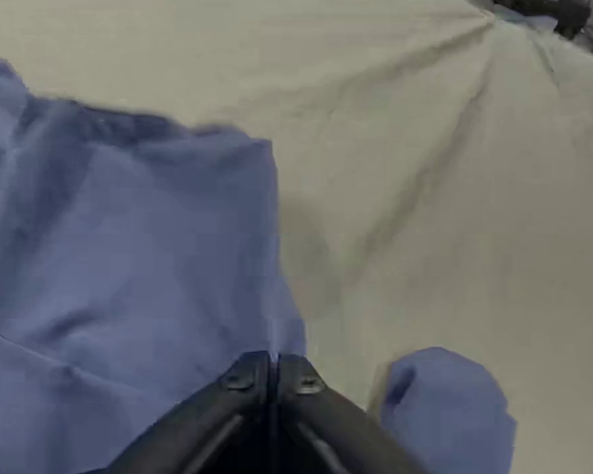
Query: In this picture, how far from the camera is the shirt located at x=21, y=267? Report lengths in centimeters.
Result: Around 15.6 cm
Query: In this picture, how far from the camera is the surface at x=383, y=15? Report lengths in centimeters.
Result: Around 41.4 cm
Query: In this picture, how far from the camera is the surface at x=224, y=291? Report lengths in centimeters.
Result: Around 16.8 cm
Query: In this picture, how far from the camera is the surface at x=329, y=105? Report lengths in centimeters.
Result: Around 28.6 cm
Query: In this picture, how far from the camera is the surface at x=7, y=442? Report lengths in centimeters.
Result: Around 11.4 cm
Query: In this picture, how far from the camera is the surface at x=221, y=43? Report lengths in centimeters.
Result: Around 32.0 cm
